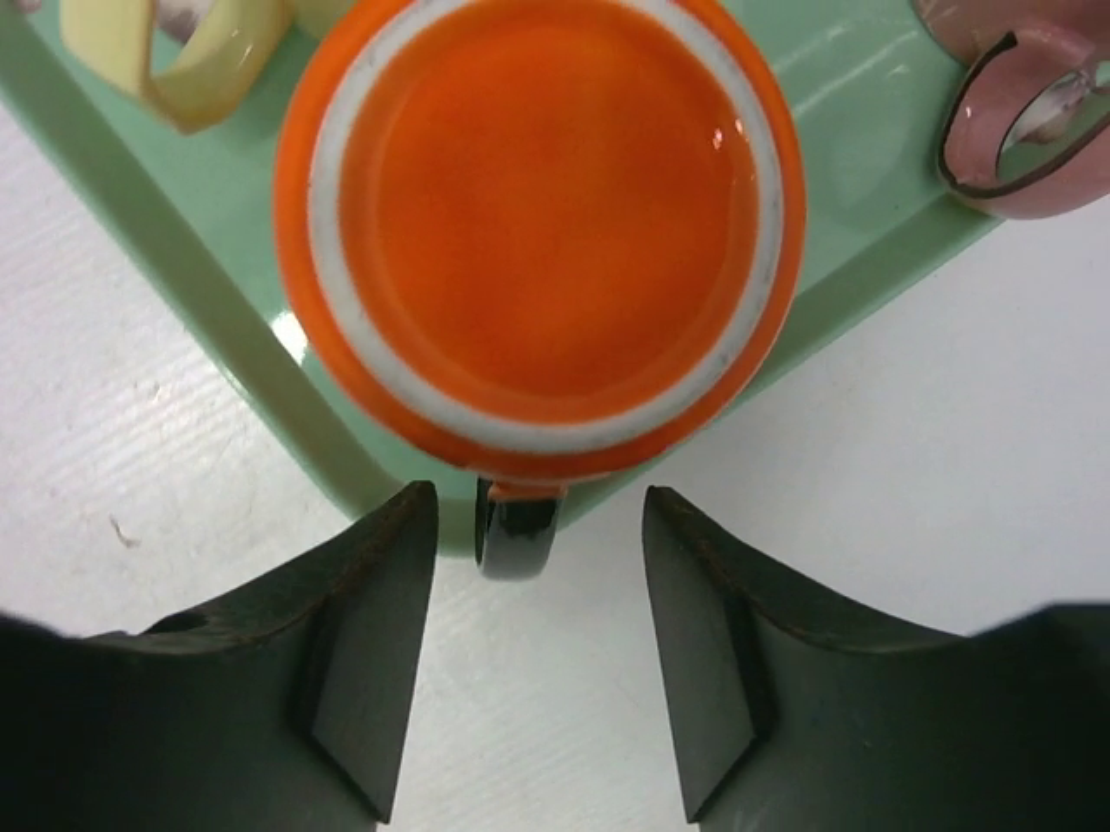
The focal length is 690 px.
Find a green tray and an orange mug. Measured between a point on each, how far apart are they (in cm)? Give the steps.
Green tray: pixel (191, 260), depth ≈ 17.1 cm
Orange mug: pixel (538, 208), depth ≈ 10.7 cm
Difference across the image ≈ 8.9 cm
Depth difference = 17.1 - 10.7 = 6.4 cm
Straight-line distance = sqrt(difference across the image^2 + depth difference^2) = sqrt(8.9^2 + 6.4^2) = 11.0 cm
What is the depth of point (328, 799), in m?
0.08
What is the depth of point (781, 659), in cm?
6.2
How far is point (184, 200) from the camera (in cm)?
17.1
